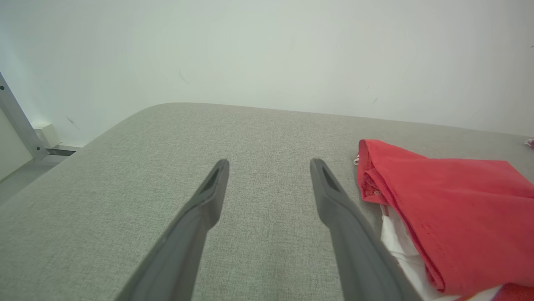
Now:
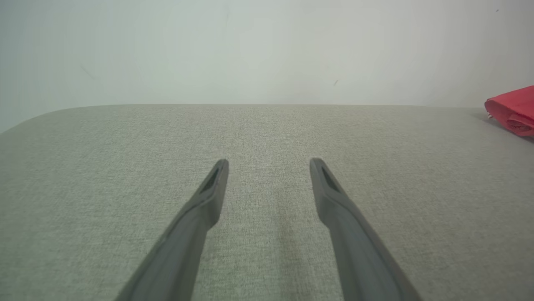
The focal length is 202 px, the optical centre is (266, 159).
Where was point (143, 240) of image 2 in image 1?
[255, 174]
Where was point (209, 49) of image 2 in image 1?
[276, 67]
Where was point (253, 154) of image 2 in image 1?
[312, 142]
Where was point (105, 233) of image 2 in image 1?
[234, 169]
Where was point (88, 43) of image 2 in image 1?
[190, 57]
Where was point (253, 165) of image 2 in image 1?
[313, 148]
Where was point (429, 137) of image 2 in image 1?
[446, 147]
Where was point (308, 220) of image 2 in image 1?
[348, 178]
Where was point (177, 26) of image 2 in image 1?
[255, 49]
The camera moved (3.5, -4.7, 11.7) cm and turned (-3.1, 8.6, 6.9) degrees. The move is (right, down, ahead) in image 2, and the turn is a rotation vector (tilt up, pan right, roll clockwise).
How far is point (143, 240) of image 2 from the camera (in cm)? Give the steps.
In image 1: (255, 174)
Lens distortion: small
Corrected for the turn = (255, 174) rotated by (3.1, -8.6, -6.9) degrees = (226, 166)
Shift in x = 226 - 143 = 83 px
Pixels from centre = 226 - 266 = -40 px
Depth = (focal length · move right - pixels from centre · move ahead) / shift = (202 · 3.5 - (-40) · 11.7) / 83 = (707 - (-468)) / 83 = 1175 / 83 = 14.2 cm
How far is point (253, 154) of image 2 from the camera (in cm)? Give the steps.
In image 1: (312, 142)
Lens distortion: small
Corrected for the turn = (312, 142) rotated by (3.1, -8.6, -6.9) degrees = (278, 128)
Shift in y = 128 - 154 = -26 px
Pixels from centre = 128 - 159 = -31 px
Depth = (focal length · move down - pixels from centre · move ahead) / shift = (202 · (-4.7) - (-31) · 11.7) / (-26) = (-949.4 - (-362.7)) / (-26) = -586.7 / (-26) = 22.6 cm
